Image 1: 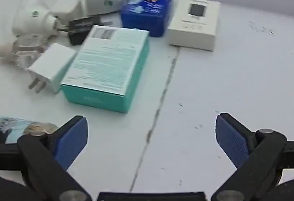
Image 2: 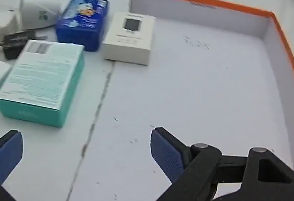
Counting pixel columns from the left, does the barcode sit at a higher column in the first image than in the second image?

yes

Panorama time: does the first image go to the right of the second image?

no

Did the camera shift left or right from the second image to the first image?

left

